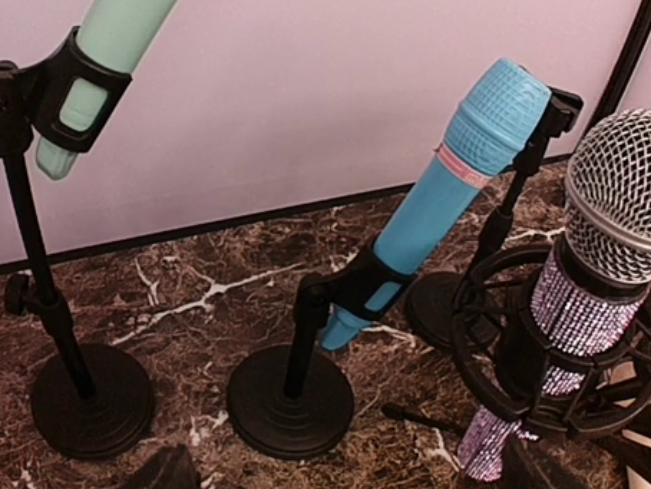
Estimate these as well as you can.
**Question:** Would the sparkly microphone seen at (640,182) lead if the sparkly microphone seen at (640,182) and the blue microphone seen at (493,122) got reeled in toward the camera together?
**Answer:** yes

**Question:** To grab the sparkly microphone seen at (640,182) from the side while staying clear of the blue microphone seen at (493,122), approach from its right or left side, camera's view?
**Answer:** right

**Question:** To move the sparkly microphone seen at (640,182) onto the spot of the blue microphone seen at (493,122) by the shortest path, which way does it go in the image, right or left?
**Answer:** left

